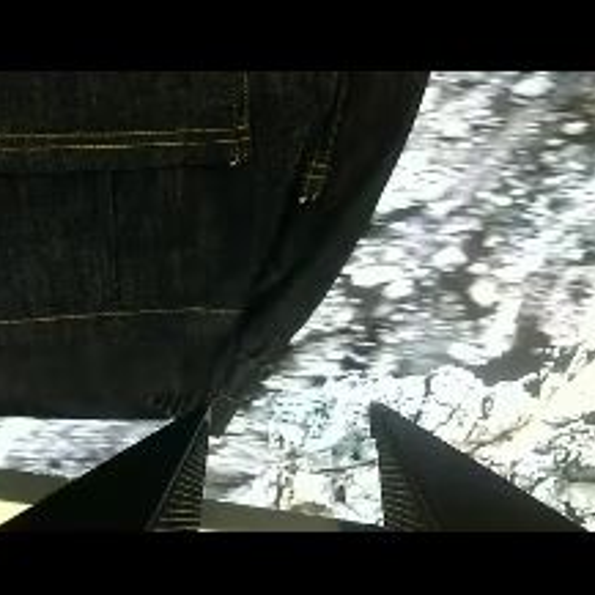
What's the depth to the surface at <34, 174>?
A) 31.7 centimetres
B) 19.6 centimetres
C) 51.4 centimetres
A)
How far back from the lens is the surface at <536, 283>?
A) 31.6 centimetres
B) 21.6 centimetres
A)
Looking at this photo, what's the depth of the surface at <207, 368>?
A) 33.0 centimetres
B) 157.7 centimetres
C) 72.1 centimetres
A)
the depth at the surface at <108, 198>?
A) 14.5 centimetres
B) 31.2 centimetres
B)
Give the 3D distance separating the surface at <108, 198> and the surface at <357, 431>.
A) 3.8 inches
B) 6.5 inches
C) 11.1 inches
B)
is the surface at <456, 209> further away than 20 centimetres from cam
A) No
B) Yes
B)
